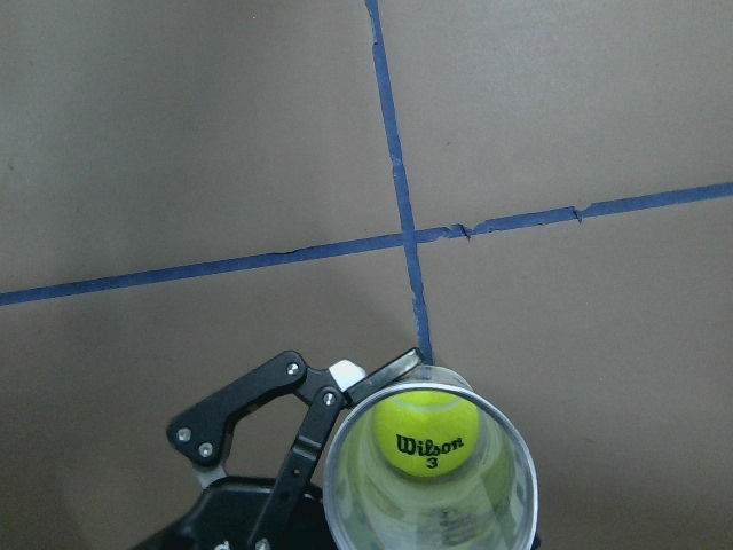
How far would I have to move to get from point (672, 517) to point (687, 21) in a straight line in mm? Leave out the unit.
366

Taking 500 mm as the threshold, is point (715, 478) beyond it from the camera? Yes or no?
No.

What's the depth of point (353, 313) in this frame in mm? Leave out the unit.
405

